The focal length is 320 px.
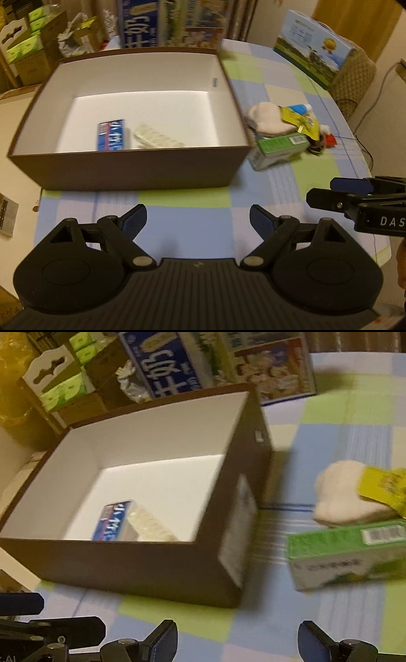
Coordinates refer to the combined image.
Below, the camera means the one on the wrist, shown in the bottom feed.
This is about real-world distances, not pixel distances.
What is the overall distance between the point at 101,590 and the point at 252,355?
0.420 metres

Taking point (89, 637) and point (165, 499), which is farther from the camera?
point (165, 499)

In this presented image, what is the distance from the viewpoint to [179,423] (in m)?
0.470

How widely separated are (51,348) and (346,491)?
6.102 feet

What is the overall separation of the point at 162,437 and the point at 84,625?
0.372 metres

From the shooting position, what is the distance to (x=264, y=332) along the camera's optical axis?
45.4 cm

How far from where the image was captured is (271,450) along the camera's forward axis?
0.446 meters

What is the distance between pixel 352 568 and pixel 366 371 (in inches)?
18.07

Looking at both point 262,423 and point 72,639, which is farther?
point 262,423

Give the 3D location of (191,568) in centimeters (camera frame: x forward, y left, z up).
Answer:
(26.8, 0.9, -6.1)

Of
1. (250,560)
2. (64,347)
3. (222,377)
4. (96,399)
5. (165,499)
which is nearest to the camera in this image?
(250,560)

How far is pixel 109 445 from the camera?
0.551m

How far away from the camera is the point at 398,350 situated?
3.915 ft

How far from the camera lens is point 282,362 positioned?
48.9 centimetres

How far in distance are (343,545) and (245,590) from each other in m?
0.117

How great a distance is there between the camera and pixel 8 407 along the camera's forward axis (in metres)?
1.396

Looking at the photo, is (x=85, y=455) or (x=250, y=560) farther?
(x=85, y=455)

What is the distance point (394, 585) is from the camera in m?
0.265

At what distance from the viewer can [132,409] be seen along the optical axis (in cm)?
47.6

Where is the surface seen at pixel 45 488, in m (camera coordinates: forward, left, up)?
(0.489, 0.261, 0.023)

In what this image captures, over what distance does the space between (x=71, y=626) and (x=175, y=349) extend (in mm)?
447

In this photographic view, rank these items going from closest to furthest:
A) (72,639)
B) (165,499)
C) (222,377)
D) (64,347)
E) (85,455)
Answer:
1. (72,639)
2. (165,499)
3. (222,377)
4. (85,455)
5. (64,347)

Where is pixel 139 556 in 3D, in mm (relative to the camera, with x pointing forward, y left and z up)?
(279, 57, -52)
